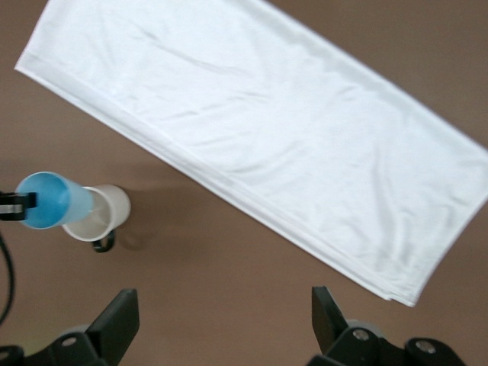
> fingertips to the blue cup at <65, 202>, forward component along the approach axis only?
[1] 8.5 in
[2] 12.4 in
1
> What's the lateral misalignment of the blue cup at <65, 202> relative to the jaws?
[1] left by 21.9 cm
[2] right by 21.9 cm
1
